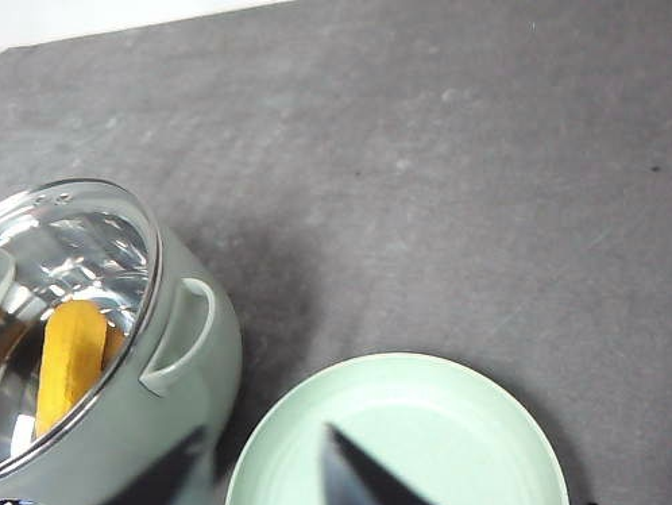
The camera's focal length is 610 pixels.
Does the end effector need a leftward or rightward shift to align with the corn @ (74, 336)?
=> Going by the photo, left.
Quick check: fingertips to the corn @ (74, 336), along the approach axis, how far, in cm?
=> The corn @ (74, 336) is 30 cm ahead.
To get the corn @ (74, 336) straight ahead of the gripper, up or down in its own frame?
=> Shift down.
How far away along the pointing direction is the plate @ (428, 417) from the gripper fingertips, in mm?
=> Looks like 223 mm.
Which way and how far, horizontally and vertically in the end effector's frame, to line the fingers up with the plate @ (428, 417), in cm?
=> Move 10 cm right and 12 cm down.
